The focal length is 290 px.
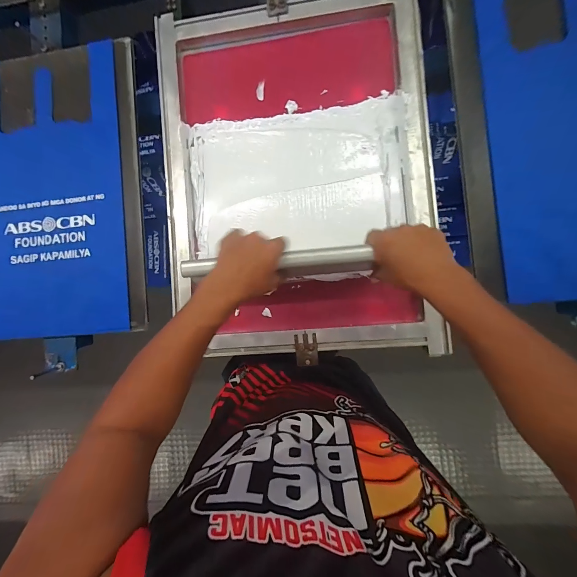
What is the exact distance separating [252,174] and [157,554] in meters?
0.525

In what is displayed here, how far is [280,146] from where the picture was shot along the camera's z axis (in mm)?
527

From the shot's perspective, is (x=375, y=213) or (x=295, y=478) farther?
(x=375, y=213)

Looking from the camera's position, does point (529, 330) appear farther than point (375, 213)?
No

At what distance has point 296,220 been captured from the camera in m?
0.530

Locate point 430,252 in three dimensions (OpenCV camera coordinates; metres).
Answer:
(0.162, -0.045, 0.338)

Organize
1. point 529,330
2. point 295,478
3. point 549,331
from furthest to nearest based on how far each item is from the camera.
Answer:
point 549,331 → point 529,330 → point 295,478

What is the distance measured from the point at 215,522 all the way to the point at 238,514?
0.054ft

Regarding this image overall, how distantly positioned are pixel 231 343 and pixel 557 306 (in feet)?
2.002

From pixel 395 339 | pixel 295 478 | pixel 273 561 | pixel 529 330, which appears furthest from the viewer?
pixel 395 339

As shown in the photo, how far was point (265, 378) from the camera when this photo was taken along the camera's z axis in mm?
550

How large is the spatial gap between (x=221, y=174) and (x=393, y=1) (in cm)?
43.0

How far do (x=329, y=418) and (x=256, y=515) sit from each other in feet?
0.571

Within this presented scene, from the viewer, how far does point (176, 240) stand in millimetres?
517

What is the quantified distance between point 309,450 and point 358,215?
387 millimetres

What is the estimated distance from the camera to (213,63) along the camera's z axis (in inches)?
20.54

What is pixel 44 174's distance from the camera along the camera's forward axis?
57.3 centimetres

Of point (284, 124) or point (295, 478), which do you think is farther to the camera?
point (284, 124)

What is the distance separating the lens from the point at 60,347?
58.0 cm

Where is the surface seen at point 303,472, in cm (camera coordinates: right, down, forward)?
(1.2, 15.8, 26.1)

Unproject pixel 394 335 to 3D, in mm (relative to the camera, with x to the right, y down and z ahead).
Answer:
(178, 76, 505)

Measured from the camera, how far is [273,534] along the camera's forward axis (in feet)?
0.647

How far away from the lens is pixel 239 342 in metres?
0.542
